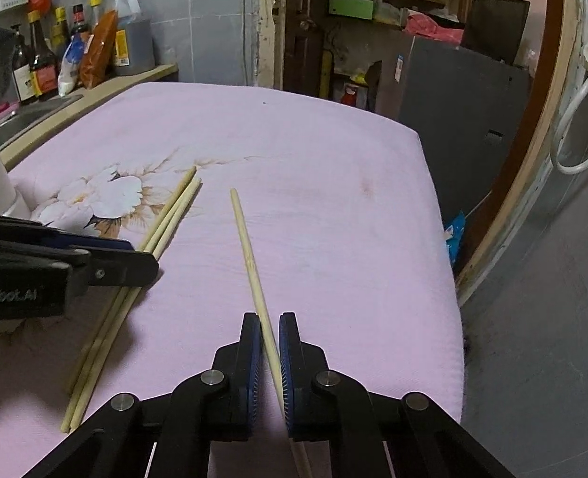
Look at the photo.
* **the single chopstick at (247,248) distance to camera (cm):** 16.8
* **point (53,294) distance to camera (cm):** 7.1
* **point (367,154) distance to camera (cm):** 26.7
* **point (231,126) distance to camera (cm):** 28.5
